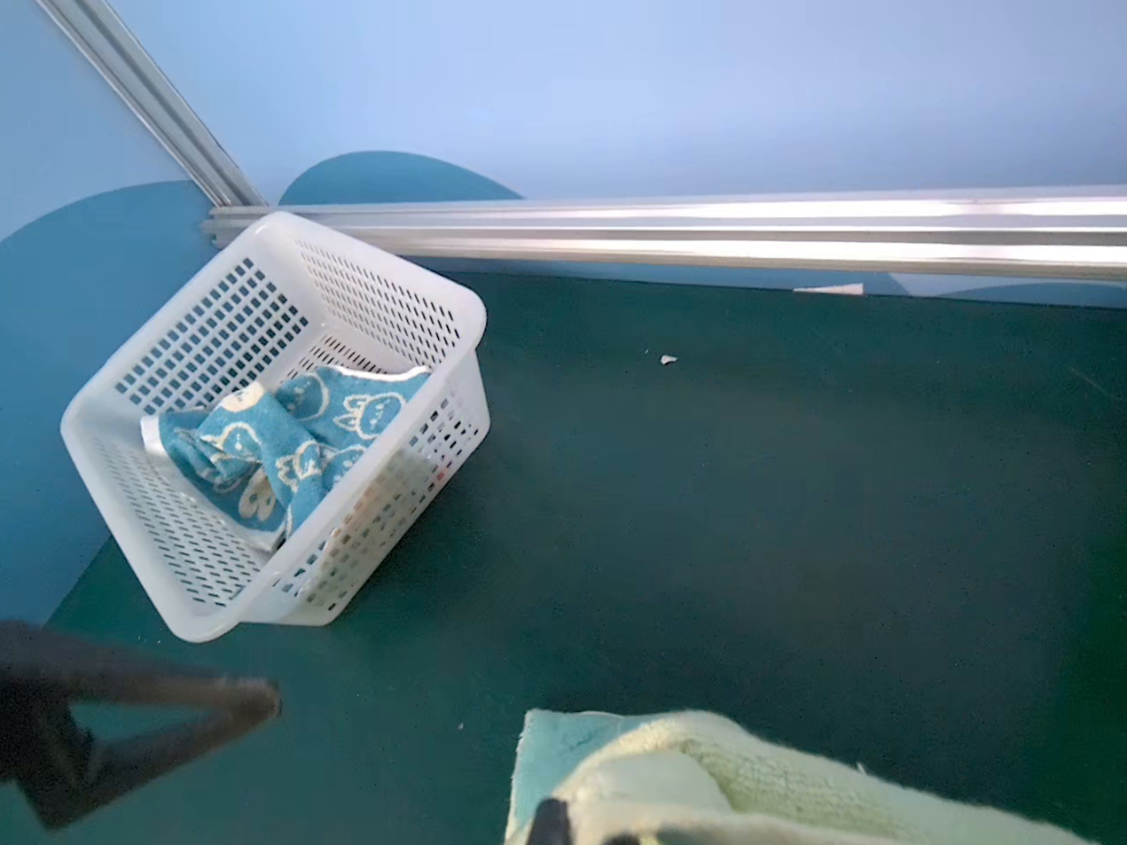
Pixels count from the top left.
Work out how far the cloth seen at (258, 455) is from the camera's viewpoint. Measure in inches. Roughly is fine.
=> Approx. 19 inches
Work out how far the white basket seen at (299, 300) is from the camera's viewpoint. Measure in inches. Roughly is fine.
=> Approx. 23 inches
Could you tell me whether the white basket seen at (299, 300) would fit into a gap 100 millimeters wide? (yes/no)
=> No
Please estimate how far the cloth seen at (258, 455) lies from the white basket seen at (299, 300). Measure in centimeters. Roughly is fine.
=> Approx. 18 centimeters
